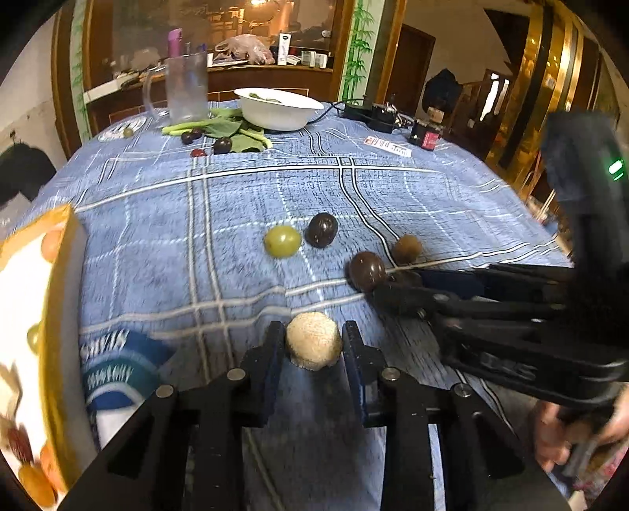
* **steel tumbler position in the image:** Can't see any steel tumbler
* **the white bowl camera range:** 292 mm
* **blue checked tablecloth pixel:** [236, 204]
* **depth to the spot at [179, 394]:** 66 mm
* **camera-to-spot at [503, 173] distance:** 1618 mm
